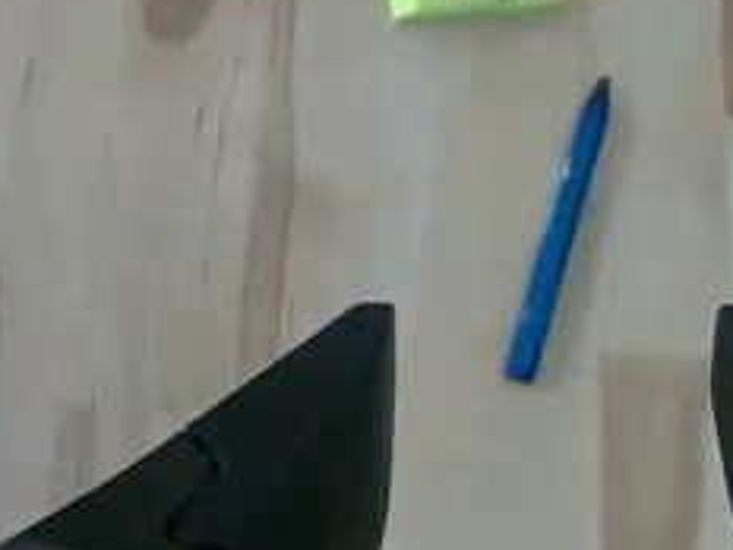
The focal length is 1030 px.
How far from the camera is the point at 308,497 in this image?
0.070 m

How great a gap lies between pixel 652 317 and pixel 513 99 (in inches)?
2.78

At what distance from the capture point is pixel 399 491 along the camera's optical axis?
0.259m

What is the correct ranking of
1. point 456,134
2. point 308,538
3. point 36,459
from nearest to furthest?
point 308,538, point 36,459, point 456,134

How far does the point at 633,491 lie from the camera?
0.266 meters

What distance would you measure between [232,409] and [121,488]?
14 mm

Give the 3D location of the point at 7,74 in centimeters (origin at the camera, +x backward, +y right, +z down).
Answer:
(-26.3, -8.9, -5.1)

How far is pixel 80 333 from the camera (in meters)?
0.256

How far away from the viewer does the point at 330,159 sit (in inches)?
10.61

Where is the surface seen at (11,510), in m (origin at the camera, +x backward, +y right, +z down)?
(-0.249, -0.080, 0.053)

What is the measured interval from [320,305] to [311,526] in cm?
19.4

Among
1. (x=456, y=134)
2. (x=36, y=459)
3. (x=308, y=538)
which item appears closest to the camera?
(x=308, y=538)

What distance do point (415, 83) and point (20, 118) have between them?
0.330ft

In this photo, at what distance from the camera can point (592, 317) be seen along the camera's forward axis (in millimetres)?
272

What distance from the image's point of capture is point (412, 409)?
0.263 metres

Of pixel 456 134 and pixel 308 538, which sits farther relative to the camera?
pixel 456 134

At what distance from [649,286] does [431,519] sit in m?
0.085

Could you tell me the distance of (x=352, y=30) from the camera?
276mm

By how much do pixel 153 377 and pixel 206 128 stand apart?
0.064 metres

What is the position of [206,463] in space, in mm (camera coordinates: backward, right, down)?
(-73, -11, 13)

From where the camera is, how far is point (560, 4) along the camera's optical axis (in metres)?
0.283

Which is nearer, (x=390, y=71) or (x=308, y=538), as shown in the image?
(x=308, y=538)
